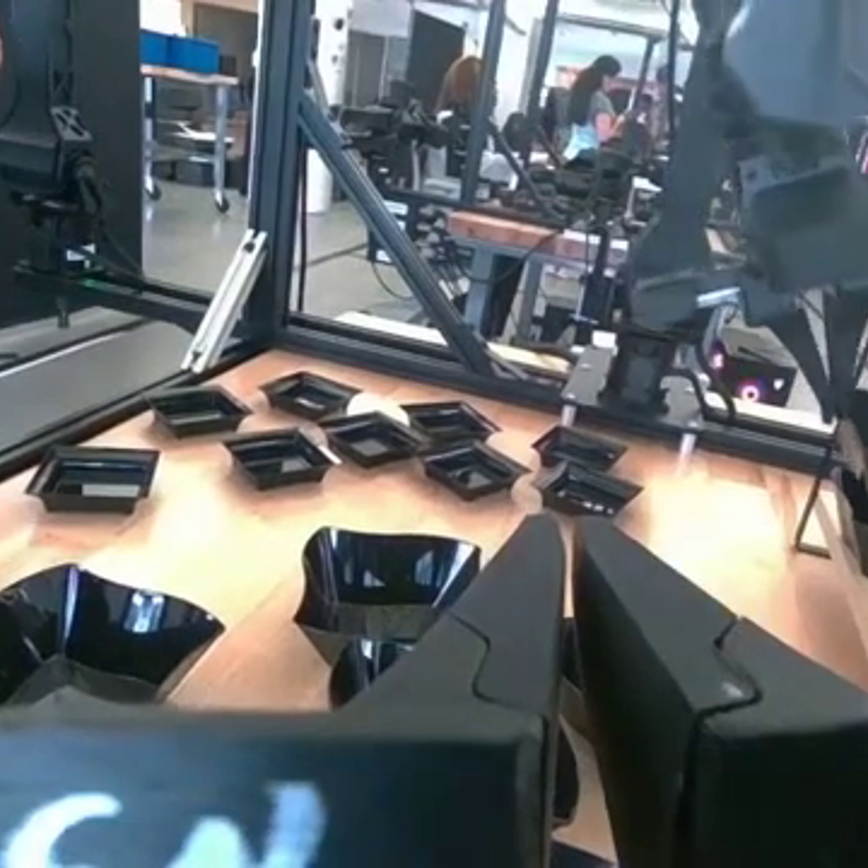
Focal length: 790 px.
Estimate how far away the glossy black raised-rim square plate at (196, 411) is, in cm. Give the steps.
True size ≈ 6.1 cm
Edges: (156, 415), (245, 407)
Apparent size = √((245 - 156)² + (415 - 407)²) = 89 px
Distance = focal length × true size / apparent size = 790 × 6.1 / 89 = 54.1 cm
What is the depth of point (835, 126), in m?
0.331
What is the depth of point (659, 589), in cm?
8.0
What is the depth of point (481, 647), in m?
0.068
